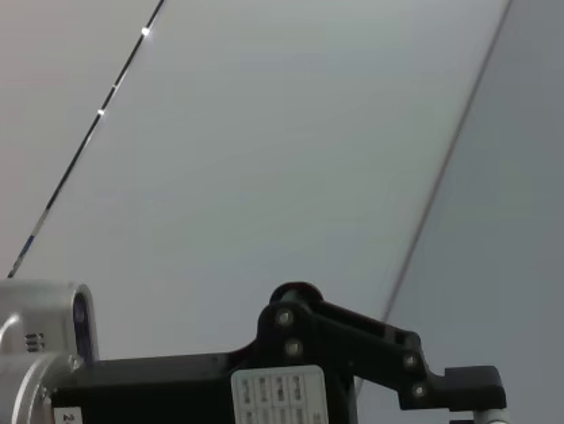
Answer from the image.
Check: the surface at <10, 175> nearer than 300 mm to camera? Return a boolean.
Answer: False
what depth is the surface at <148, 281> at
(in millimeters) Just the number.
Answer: 751
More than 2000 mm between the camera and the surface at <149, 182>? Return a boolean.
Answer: False
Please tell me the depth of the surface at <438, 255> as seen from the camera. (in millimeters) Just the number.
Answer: 834
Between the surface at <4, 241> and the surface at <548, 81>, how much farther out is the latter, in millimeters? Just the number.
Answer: 119
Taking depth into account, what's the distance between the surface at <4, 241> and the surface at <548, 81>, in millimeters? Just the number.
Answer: 537
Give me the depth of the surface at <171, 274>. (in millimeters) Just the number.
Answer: 760
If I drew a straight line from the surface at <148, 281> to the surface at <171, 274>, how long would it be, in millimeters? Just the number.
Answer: 22
